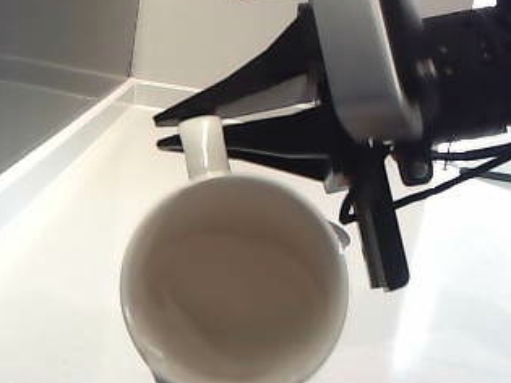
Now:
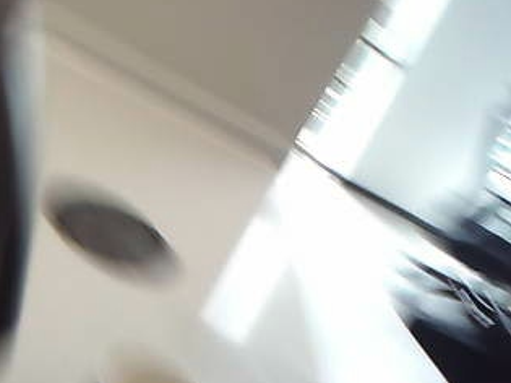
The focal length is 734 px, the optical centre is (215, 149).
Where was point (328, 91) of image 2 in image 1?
hidden
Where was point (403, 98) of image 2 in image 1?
out of view
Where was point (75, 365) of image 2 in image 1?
hidden
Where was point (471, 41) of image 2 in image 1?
out of view
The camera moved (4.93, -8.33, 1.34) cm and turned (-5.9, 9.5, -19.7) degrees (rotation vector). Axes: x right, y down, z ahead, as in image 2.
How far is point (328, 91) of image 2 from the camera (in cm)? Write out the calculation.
In image 1: hidden, so can't triangulate
Depth ~ 141.0 cm
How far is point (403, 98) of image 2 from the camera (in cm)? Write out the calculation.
In image 1: out of view, so can't triangulate
Depth ~ 445.6 cm
